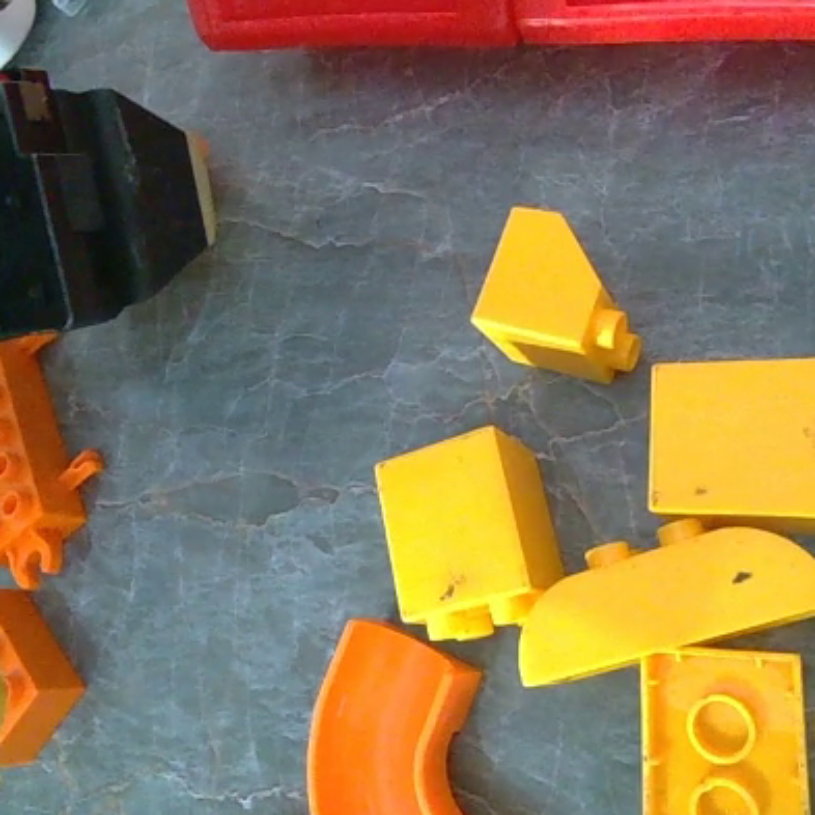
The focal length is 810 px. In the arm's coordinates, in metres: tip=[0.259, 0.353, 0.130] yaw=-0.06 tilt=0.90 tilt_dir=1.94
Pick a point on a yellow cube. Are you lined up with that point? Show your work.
Yellow cube: at (465, 519)
Where the gripper would land if it went straight down: (619, 684)
Error right in the image ≈ -0.029 m
Error up in the image ≈ 0.035 m
Image right, in the arm's axes = (cos(yaw), sin(yaw)) = (cos(-0.06), sin(-0.06)) = (0.998, -0.060)
Image up, in the arm's axes = (-sin(yaw), cos(yaw)) = (0.060, 0.998)
Move = error right × image right + error up × image up = -0.029 × (0.998, -0.060) + 0.035 × (0.060, 0.998) = (-0.027, 0.037) m
Goal = tip + move = (0.259, 0.353) + (-0.027, 0.037) = (0.232, 0.390) m
Distance to move = √((-0.027)² + 0.037²) = 0.046 m
Lined up (within 0.02 m)? 0.046 ≥ 0.02, so no
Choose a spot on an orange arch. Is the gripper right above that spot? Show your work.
Orange arch: at (392, 768)
Where the gripper would land if it went straight down: (619, 684)
Error right in the image ≈ -0.056 m
Error up in the image ≈ -0.018 m
Image right, in the arm's axes = (cos(yaw), sin(yaw)) = (cos(-0.06), sin(-0.06)) = (0.998, -0.060)
Image up, in the arm's axes = (-sin(yaw), cos(yaw)) = (0.060, 0.998)
Move = error right × image right + error up × image up = -0.056 × (0.998, -0.060) + (-0.018) × (0.060, 0.998) = (-0.057, -0.015) m
Goal = tip + move = (0.259, 0.353) + (-0.057, -0.015) = (0.202, 0.338) m
Distance to move = √((-0.057)² + (-0.015)²) = 0.059 m
Lined up (within 0.02 m)? 0.059 ≥ 0.02, so no
